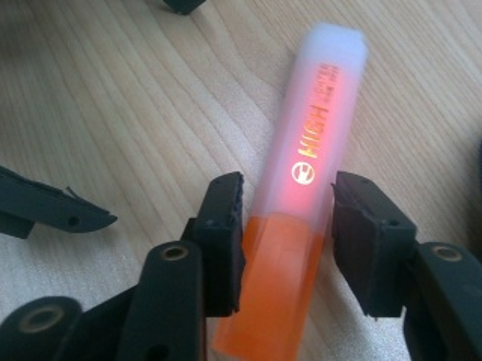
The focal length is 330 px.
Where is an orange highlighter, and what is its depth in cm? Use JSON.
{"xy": [259, 334], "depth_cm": 7.7}
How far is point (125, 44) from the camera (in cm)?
13.5
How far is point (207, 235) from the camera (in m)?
0.068
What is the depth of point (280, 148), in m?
0.095
